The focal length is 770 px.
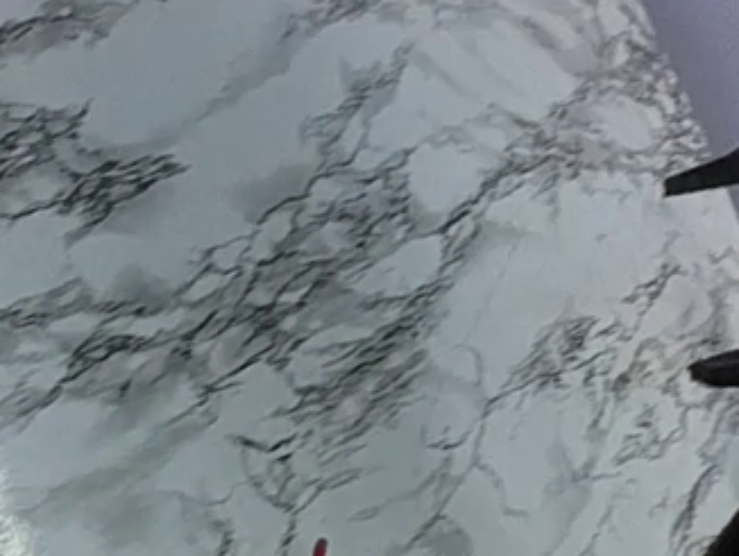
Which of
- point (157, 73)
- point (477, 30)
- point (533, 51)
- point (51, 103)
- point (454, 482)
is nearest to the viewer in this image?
point (51, 103)

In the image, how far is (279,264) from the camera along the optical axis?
0.385 m

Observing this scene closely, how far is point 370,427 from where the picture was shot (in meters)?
0.390

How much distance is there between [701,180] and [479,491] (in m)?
0.279

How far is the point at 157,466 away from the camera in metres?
0.319

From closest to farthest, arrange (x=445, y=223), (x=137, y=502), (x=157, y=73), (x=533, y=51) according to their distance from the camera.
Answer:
(x=137, y=502) < (x=157, y=73) < (x=445, y=223) < (x=533, y=51)

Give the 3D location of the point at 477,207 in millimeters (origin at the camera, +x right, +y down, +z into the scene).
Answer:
(68, -44, 482)

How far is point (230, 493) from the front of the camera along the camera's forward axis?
336mm

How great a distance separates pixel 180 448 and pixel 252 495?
4.2 centimetres

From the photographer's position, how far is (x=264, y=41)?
1.374 feet

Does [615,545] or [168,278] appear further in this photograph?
[615,545]

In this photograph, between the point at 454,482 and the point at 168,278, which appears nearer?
the point at 168,278

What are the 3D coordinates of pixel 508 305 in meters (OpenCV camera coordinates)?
(0.087, 0.017, 0.475)

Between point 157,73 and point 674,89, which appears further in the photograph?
point 674,89

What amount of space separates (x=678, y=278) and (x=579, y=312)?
150 mm

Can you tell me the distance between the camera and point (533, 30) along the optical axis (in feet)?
1.906

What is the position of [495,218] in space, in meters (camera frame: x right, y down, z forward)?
(0.081, -0.038, 0.488)

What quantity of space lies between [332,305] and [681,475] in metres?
0.329

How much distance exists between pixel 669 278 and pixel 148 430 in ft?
1.473

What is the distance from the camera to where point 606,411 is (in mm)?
506

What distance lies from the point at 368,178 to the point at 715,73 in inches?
19.71

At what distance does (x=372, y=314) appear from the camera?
41.1cm

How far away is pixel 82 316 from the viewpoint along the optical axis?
0.318 m
